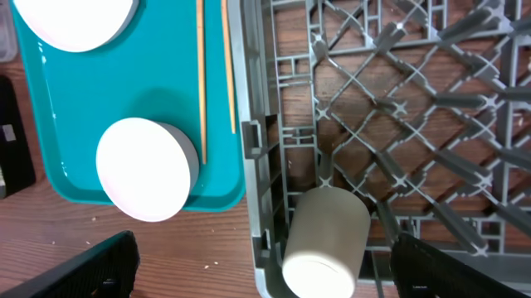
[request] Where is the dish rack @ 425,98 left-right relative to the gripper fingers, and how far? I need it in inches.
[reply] 6.0 inches right
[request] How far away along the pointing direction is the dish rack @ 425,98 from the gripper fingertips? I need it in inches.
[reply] 7.1 inches
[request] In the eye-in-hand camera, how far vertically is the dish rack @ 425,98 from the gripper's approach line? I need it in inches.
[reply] 0.4 inches up
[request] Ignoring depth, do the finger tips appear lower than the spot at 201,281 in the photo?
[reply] no
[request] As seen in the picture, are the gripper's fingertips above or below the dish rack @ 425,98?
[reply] below
